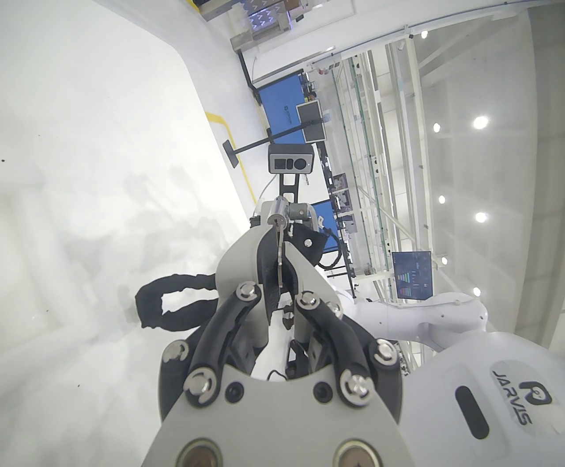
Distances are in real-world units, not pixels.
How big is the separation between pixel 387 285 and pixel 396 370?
5.724 meters

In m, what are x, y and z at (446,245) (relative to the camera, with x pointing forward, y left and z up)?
(4.243, -3.530, -0.096)

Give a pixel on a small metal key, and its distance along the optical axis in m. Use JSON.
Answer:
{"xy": [280, 257], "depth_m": 0.124}

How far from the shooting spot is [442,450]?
23.5cm

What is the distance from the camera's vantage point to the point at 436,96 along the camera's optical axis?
342.2 centimetres

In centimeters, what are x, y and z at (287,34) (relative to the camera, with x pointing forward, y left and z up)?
(318.3, -17.2, 327.7)

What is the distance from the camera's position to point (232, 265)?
0.104 m

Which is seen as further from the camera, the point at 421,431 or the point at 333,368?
the point at 421,431

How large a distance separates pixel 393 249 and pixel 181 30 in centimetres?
563.9

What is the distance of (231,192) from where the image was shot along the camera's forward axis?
0.630 metres

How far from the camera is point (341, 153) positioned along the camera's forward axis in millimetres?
4711

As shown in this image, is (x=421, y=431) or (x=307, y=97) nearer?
(x=421, y=431)

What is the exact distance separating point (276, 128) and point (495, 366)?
14.536 feet

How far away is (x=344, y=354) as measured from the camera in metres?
0.067

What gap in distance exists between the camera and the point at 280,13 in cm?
286.2

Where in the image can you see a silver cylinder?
(276, 217)

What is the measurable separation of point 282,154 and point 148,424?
15.90 inches

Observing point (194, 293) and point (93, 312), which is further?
point (194, 293)

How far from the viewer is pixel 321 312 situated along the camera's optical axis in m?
0.082
